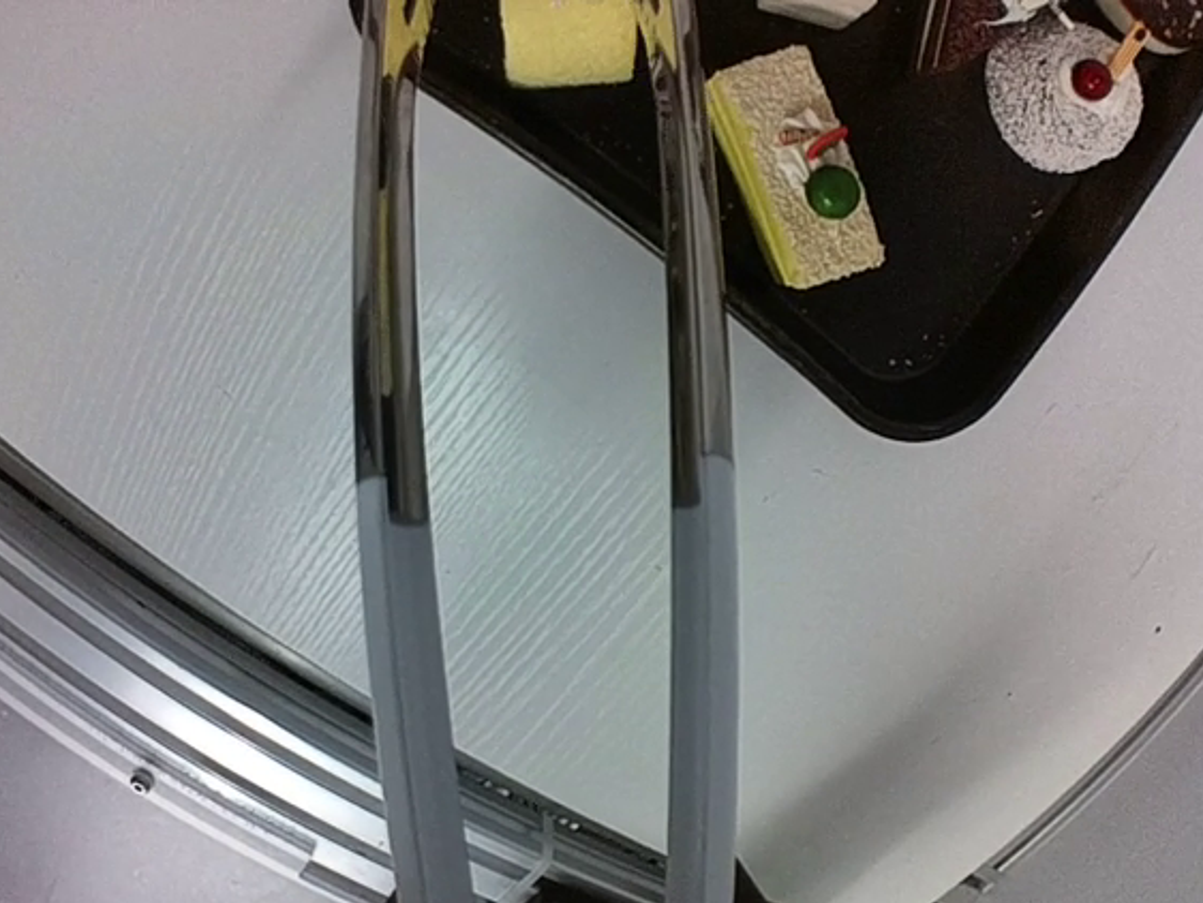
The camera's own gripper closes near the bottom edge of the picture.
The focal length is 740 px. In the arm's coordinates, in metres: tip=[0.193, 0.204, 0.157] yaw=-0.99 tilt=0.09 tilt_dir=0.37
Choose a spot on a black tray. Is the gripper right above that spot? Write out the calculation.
Black tray: pixel (917, 343)
Where the gripper would land: (563, 492)
Error right in the image ~ 0.121 m
Error up in the image ~ 0.052 m
Image right, in the arm's axes = (cos(yaw), sin(yaw)) = (cos(-0.99), sin(-0.99)) = (0.549, -0.836)
Image up, in the arm's axes = (-sin(yaw), cos(yaw)) = (0.836, 0.549)
Move = error right * image right + error up * image up = 0.121 * (0.549, -0.836) + 0.052 * (0.836, 0.549) = (0.110, -0.073) m
Goal = tip + move = (0.193, 0.204) + (0.110, -0.073) = (0.303, 0.131) m
Distance to move = sqrt(0.110**2 + (-0.073)**2) = 0.132 m
Lined up (within 0.02 m)? 0.132 >= 0.02, so no
